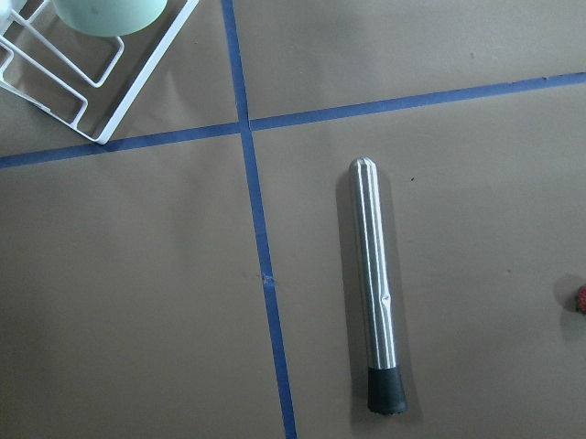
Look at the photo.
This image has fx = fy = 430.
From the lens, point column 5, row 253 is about 36.3 centimeters away.
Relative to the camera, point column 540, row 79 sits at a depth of 37.1 centimeters.
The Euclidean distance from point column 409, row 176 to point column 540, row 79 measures 14.4 centimeters.
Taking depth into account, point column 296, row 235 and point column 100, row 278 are 17.1 centimeters apart.
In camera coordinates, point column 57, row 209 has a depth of 36.4 centimeters.
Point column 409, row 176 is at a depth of 36.9 centimeters.
